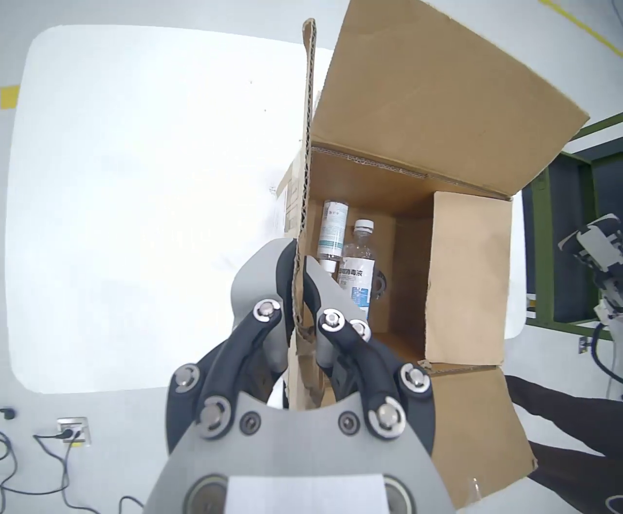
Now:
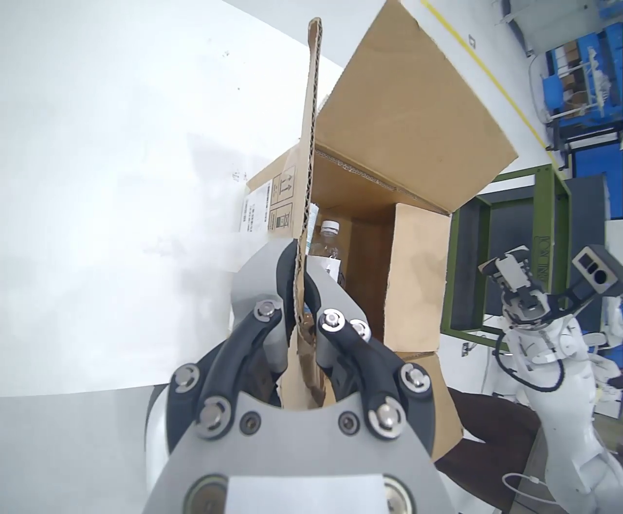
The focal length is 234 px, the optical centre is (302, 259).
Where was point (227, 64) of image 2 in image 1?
[250, 89]
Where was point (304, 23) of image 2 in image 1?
[335, 20]
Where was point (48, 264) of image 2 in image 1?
[134, 285]
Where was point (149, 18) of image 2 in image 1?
[180, 70]
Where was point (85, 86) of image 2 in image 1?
[142, 141]
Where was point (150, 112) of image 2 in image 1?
[193, 151]
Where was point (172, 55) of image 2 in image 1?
[204, 97]
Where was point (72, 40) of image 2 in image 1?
[125, 106]
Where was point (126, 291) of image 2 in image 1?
[192, 301]
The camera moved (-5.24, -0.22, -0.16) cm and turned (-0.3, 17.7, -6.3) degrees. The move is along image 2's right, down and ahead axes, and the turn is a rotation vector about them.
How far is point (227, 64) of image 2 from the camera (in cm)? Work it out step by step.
Match in image 1: (250, 89)
Lens distortion: too large to triangulate
Estimated depth ~ 34.6 cm
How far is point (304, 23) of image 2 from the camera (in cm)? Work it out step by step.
Match in image 1: (335, 20)
Lens distortion: too large to triangulate
Estimated depth ~ 110.6 cm
